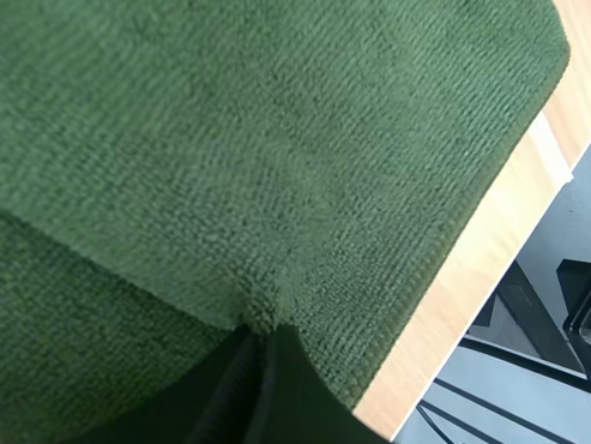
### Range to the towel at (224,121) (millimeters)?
approximately 117 millimeters

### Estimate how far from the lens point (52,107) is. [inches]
approximately 3.9 inches

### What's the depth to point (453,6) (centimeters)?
approximately 14.7 centimeters

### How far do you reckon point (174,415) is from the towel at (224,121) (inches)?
approximately 2.8 inches

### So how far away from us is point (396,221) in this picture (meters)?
approximately 0.141 meters

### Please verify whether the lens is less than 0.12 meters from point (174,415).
yes

